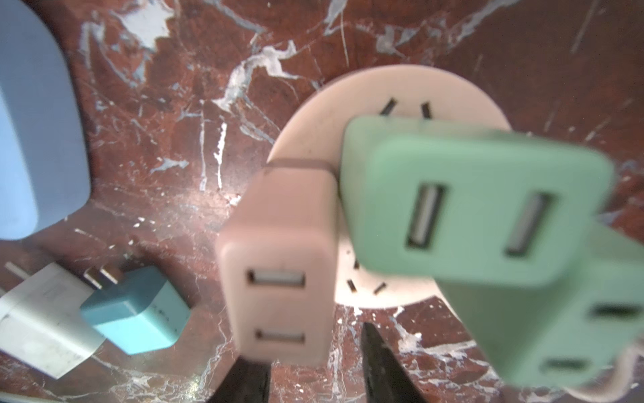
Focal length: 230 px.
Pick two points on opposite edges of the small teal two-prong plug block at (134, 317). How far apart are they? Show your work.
Actual size ≈ 5.2 cm
Edge pixels: (134, 270), (135, 353)
Size in the image = sqrt((135 - 134)^2 + (353 - 270)^2) = 83 px
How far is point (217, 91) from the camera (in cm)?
10.2
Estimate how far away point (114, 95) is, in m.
0.105
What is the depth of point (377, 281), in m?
0.107
